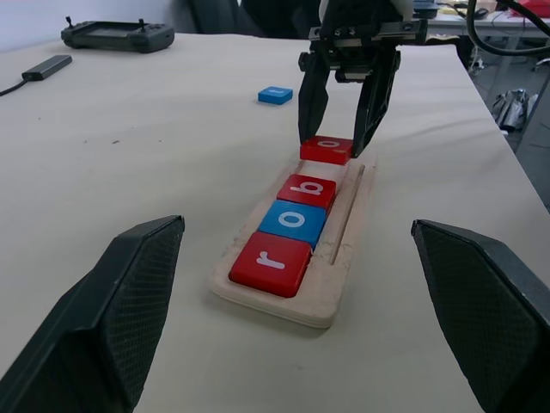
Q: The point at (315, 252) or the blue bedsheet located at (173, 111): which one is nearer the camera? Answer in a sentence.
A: I'd need a view that shows the blue bedsheet, and this one doesn't.
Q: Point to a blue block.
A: (275, 95)
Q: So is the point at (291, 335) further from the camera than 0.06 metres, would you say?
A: yes
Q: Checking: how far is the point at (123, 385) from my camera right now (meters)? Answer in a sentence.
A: The distance between the camera and the point at (123, 385) comes out to 0.063 metres.
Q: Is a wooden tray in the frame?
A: yes
